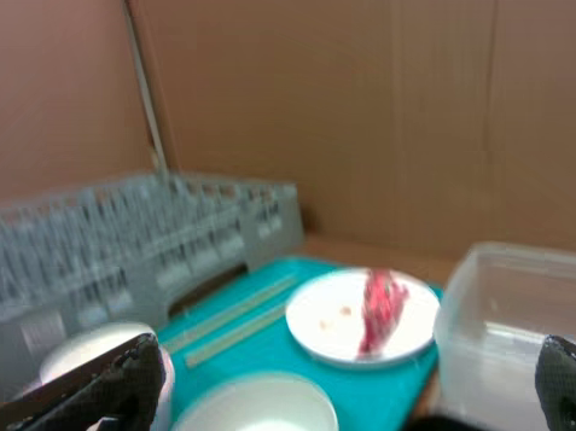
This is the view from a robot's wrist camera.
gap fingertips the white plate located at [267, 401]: 11 in.
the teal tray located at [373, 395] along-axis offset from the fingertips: 8 in.
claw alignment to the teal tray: 1 in right and 9 in down.
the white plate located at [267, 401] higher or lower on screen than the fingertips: Lower.
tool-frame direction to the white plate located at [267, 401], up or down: Down.
